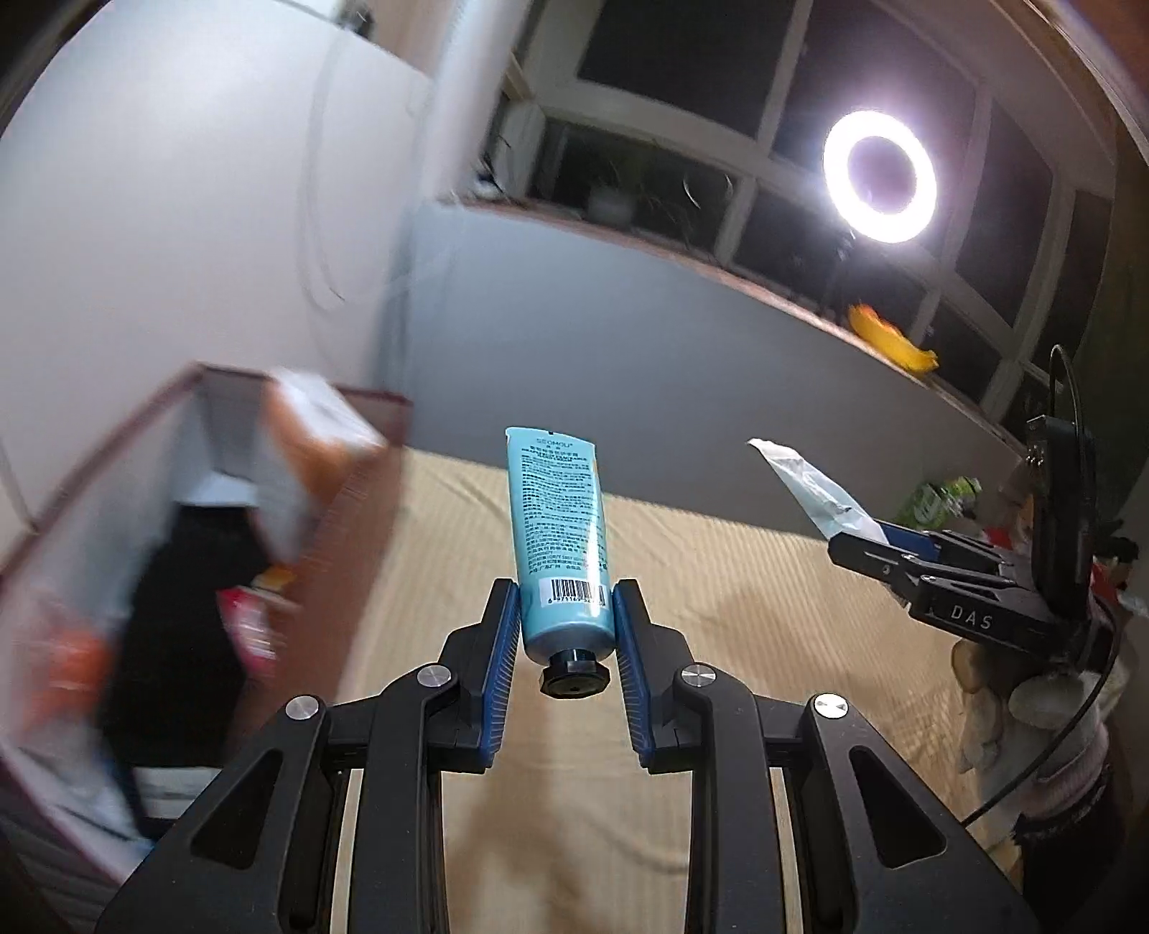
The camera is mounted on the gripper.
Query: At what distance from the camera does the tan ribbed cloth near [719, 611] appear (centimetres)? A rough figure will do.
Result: approx. 33 cm
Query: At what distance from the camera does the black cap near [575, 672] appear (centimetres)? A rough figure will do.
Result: approx. 11 cm
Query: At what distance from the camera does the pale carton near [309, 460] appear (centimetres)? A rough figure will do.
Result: approx. 19 cm
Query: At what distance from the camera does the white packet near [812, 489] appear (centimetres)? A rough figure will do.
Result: approx. 23 cm
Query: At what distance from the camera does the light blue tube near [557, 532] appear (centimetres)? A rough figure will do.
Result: approx. 13 cm
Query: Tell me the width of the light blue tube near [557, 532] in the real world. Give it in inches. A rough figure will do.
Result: approx. 1 in
